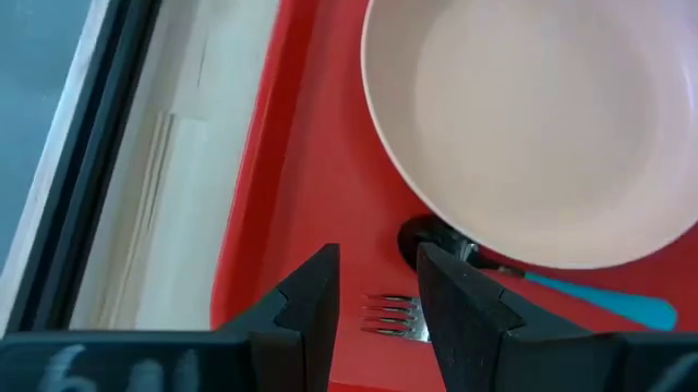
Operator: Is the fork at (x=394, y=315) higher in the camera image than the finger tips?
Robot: no
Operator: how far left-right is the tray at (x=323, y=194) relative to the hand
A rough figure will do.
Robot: left by 3 cm
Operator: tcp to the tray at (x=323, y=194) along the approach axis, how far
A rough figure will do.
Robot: 12 cm
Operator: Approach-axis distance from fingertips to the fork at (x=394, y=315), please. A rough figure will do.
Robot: 8 cm
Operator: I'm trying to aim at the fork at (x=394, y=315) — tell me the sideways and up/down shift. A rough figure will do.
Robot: right by 2 cm, down by 9 cm
